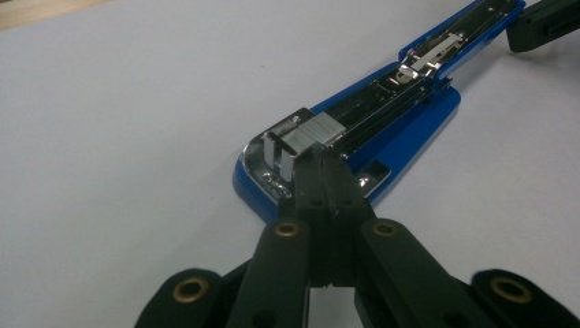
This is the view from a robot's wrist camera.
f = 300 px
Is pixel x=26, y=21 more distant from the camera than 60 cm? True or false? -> false
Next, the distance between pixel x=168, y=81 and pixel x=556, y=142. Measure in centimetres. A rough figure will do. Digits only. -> 23
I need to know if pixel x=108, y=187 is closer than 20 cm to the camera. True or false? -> true
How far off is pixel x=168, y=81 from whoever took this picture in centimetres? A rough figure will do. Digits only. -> 18
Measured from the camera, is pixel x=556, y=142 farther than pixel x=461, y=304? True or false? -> true
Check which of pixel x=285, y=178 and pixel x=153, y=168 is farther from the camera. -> pixel x=153, y=168
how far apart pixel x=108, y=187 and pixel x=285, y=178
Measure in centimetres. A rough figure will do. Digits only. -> 8
